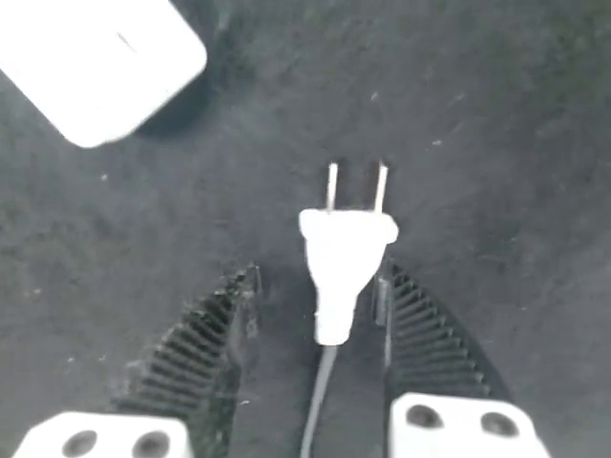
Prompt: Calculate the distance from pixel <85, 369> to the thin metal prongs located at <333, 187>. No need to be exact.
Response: approximately 9 cm

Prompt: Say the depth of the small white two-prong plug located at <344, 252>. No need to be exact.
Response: approximately 11 cm

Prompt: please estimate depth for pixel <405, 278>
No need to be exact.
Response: approximately 12 cm

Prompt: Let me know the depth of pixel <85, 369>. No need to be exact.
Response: approximately 13 cm

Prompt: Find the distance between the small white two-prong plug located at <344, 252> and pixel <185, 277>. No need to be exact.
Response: approximately 4 cm

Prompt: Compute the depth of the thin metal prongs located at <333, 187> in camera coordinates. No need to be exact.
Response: approximately 11 cm

